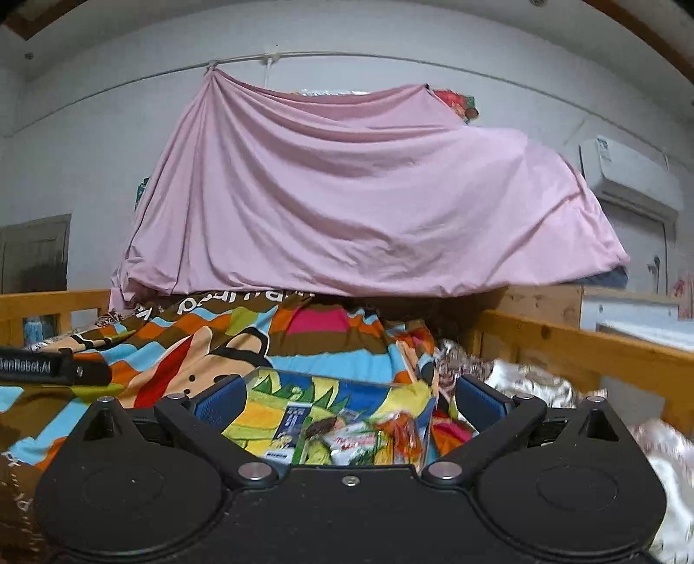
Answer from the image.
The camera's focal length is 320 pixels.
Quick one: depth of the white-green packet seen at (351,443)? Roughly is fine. ~43 cm
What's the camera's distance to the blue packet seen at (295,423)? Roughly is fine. ~49 cm
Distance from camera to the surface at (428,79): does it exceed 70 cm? yep
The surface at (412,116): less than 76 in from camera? yep
